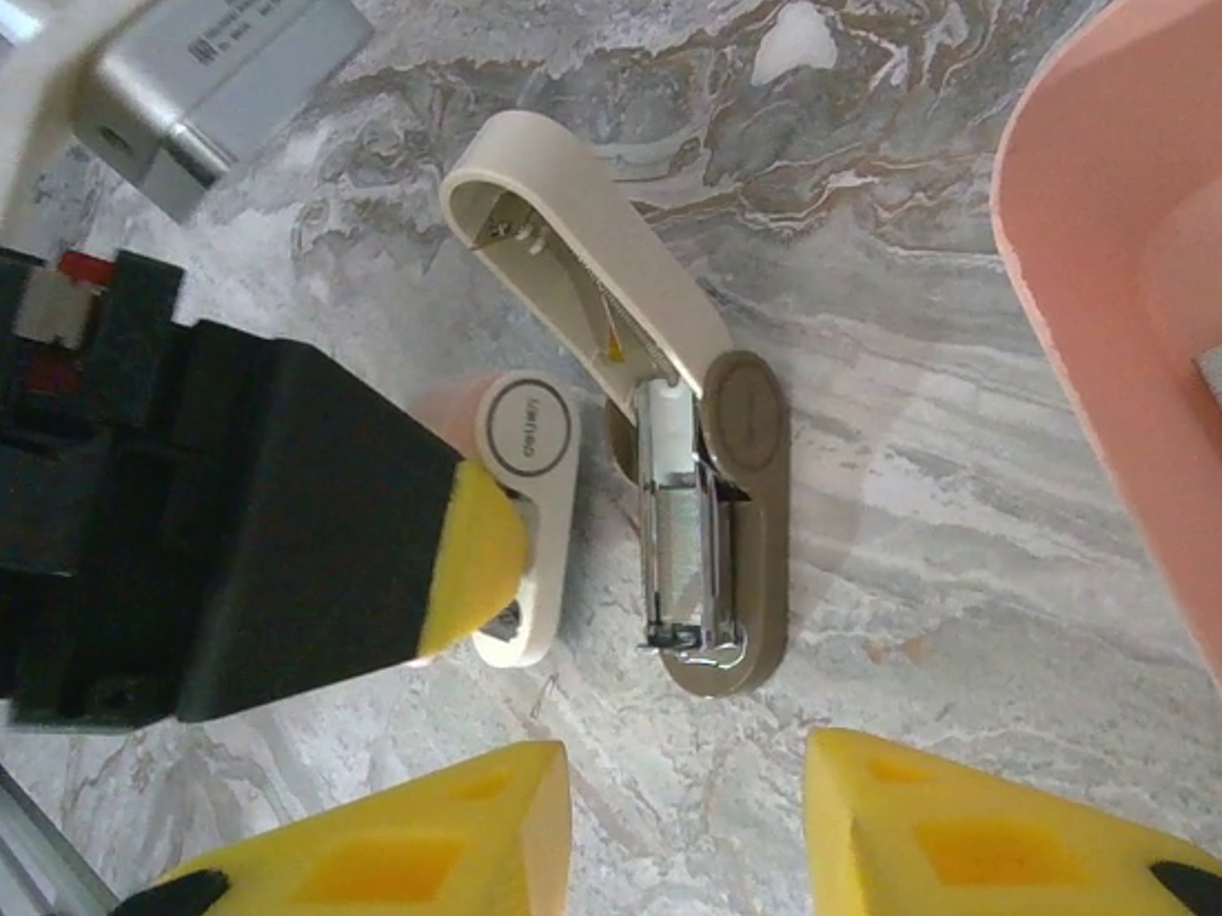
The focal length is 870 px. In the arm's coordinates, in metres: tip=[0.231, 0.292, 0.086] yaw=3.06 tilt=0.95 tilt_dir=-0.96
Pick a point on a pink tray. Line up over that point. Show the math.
Pink tray: pixel (1121, 247)
Spot straight below the gripper: (961, 731)
Error right in the picture: about 0.036 m
Error up in the picture: about 0.070 m
Picture right, in the arm's axes = (cos(yaw), sin(yaw)) = (cos(3.06), sin(3.06)) = (-0.997, 0.082)
Picture up, in the arm's axes = (-sin(yaw), cos(yaw)) = (-0.082, -0.997)
Move = error right * picture right + error up * picture up = 0.036 * (-0.997, 0.082) + 0.070 * (-0.082, -0.997) = (-0.042, -0.067) m
New position = tip + move = (0.231, 0.292) + (-0.042, -0.067) = (0.189, 0.225) m
Length of the move = sqrt((-0.042)^2 + (-0.067)^2) = 0.079 m
Already lined up (within 0.02 m)? 0.079 >= 0.02, so no
